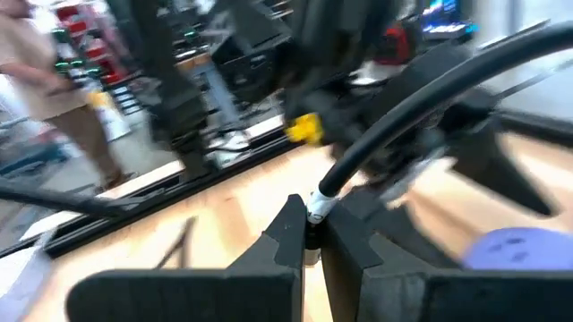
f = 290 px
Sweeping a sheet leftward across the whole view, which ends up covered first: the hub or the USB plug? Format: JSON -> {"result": "the hub"}
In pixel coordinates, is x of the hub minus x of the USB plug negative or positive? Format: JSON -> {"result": "positive"}
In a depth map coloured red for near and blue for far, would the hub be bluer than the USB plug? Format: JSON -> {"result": "yes"}
